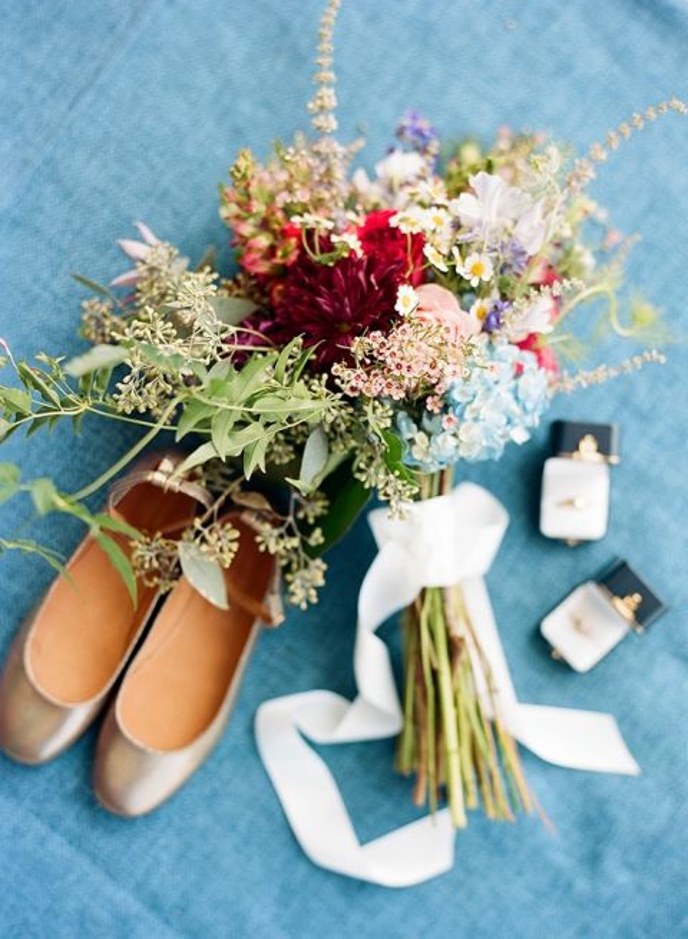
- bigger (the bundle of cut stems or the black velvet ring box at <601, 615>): bundle of cut stems
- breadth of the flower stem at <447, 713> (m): 0.008
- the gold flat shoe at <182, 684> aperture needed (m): 0.074
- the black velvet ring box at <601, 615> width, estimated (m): 0.049
